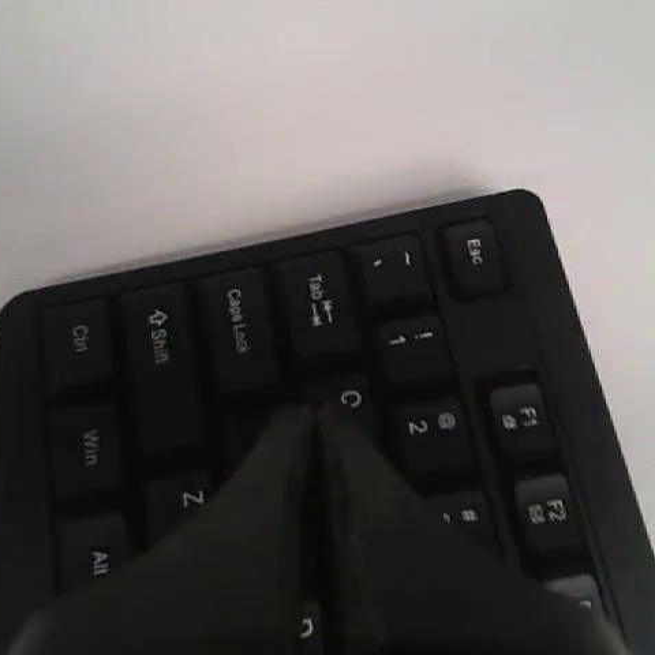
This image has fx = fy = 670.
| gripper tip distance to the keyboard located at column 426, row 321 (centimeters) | 5.1 |
